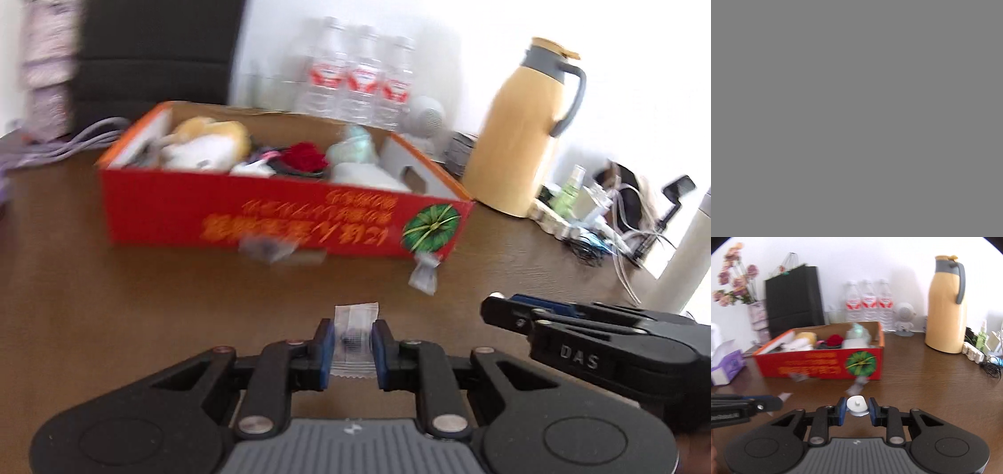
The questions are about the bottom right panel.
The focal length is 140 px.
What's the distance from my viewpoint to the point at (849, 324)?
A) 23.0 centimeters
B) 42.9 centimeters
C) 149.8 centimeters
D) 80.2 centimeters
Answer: B
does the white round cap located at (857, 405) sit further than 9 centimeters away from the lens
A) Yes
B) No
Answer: A
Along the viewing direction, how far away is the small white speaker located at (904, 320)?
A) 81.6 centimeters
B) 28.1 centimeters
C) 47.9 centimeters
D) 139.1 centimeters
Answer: C
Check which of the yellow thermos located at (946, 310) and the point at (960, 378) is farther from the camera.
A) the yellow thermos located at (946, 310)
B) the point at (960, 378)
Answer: A
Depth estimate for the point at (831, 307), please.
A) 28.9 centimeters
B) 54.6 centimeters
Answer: B
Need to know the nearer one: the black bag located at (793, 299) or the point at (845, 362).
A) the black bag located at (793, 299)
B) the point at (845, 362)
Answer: B
